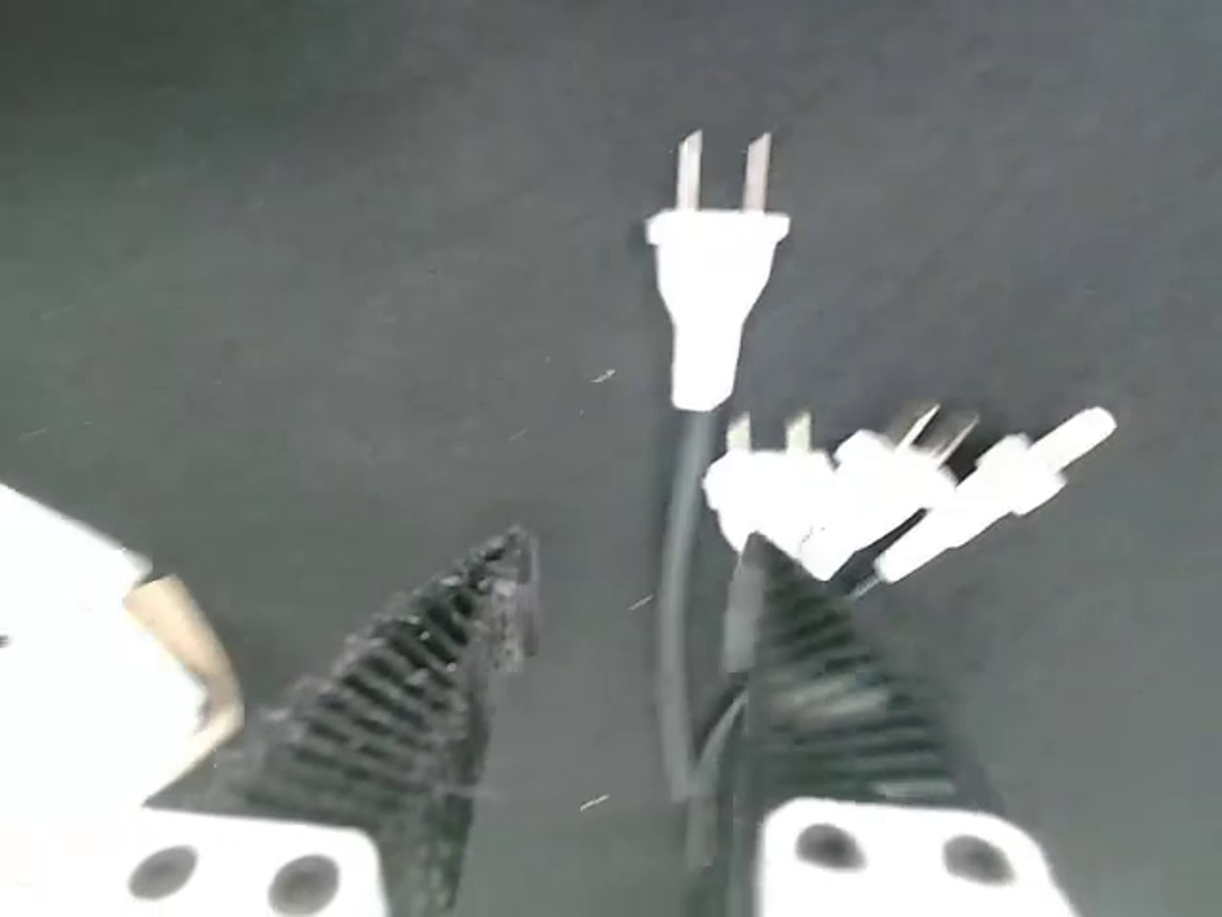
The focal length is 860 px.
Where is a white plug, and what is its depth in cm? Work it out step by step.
Location: (715, 253)
Opposite edges: (655, 247), (765, 286)
Apparent size = √((765 − 655)² + (286 − 247)²) = 117 px
Real size ≈ 2.4 cm
Depth = focal length × real size / apparent size = 860 × 2.4 / 117 = 17.6 cm
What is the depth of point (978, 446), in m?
0.200
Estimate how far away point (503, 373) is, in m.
0.192
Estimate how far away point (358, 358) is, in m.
0.191
